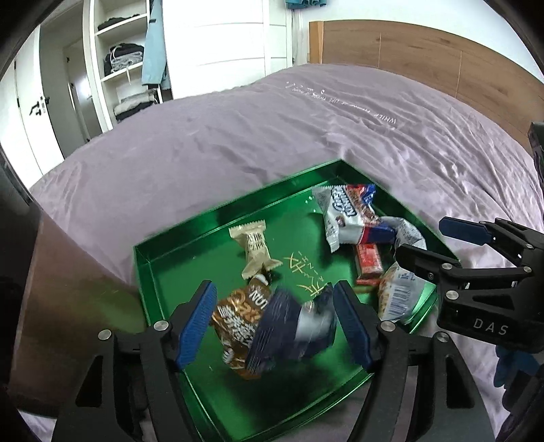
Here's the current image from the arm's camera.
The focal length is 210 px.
1. camera distance: the brown packet @ column 235, row 320 less than the beige packet @ column 253, row 247? Return a boolean.
true
2. In this image, which is closer: the green tray @ column 177, row 245 or the red bar @ column 367, row 260?
red bar
3. What's the depth of the blurred dark blue packet @ column 289, row 330 in this frame (metres)? Leave out the unit.
0.110
4. What is the depth separation between pixel column 251, row 278 and the mauve bedsheet @ column 238, row 143, the farther of the two (metres)? Leave out the unit.
0.175
